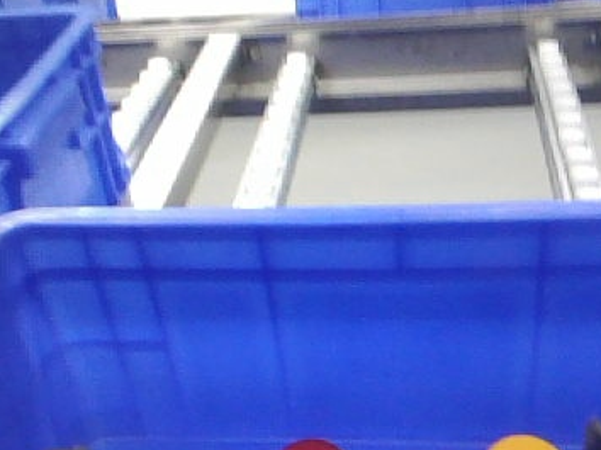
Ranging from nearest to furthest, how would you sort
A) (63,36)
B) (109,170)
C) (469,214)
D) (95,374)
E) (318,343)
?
(469,214), (318,343), (95,374), (63,36), (109,170)

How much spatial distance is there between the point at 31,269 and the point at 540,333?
27.2 centimetres

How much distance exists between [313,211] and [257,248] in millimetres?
35

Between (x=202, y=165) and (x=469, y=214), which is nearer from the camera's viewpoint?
(x=469, y=214)

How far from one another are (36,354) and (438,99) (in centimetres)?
72.4

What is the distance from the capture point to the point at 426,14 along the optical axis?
1.088 metres

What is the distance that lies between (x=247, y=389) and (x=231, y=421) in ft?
0.096

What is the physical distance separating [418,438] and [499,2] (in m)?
1.102

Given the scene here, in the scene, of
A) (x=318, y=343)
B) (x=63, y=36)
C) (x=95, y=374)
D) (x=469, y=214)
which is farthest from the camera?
(x=63, y=36)

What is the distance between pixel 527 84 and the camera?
105.2 cm

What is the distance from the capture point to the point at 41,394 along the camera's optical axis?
1.542 ft

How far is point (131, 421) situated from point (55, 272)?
0.115 metres

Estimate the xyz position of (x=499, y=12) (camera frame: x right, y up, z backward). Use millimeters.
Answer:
(254, 269, -1077)

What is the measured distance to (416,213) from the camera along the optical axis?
1.346ft

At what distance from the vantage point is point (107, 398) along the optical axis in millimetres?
501

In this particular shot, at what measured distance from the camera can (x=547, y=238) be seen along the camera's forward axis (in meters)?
0.403

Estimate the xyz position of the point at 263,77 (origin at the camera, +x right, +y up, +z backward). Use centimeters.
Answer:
(-4.7, 19.2, -110.3)

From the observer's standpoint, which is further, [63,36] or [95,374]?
[63,36]

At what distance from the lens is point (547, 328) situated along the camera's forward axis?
43.2 cm

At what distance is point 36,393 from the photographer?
46.4 cm

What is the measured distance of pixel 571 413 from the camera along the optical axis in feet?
1.517

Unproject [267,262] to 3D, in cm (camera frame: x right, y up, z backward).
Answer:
(-1.7, -1.9, -43.1)

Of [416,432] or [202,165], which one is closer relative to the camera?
[416,432]
